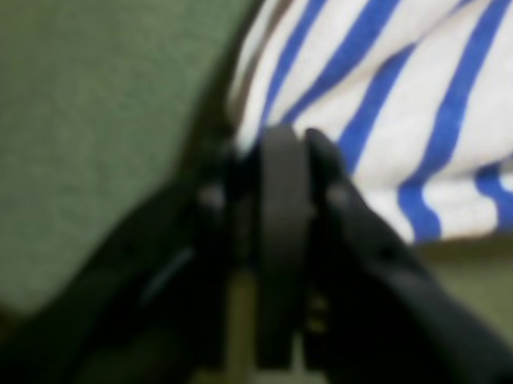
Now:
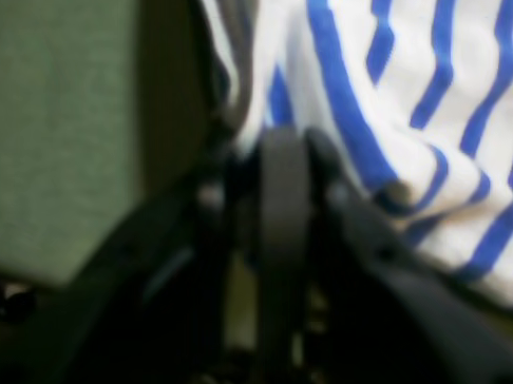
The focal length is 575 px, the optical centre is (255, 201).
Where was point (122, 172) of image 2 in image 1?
hidden
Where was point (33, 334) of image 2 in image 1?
on the gripper
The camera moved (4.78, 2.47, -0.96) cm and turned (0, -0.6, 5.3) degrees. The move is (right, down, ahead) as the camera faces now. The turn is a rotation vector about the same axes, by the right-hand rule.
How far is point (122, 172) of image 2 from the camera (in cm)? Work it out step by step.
In image 1: hidden, so can't triangulate
Depth by eye ≈ 13.3 cm
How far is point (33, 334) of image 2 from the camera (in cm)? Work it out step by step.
In image 1: it moves with the camera, so can't triangulate
Depth by eye ≈ 6.8 cm
